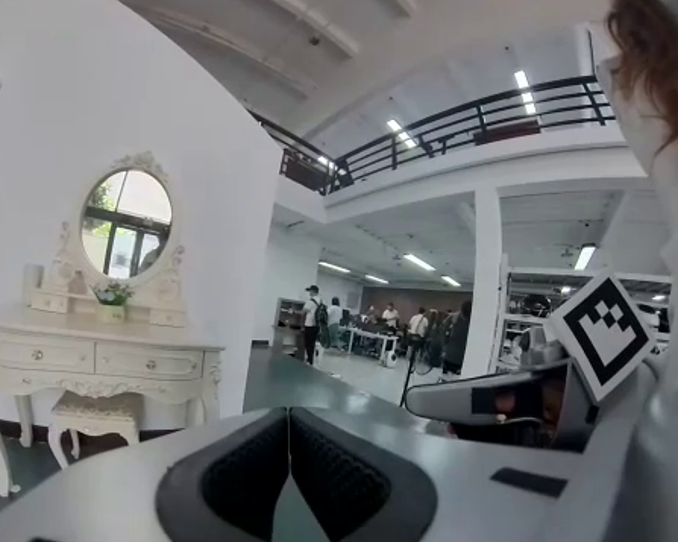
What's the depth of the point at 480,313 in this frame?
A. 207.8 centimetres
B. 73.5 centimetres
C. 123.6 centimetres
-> A
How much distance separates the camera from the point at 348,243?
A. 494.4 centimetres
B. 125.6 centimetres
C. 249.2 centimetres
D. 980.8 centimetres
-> A
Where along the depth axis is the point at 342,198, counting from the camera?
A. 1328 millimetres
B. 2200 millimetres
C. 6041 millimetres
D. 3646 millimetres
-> D
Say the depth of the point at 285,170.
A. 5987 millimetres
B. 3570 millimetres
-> B
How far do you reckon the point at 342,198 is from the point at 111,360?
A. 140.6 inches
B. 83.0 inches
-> A
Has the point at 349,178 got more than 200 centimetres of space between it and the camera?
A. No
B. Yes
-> B
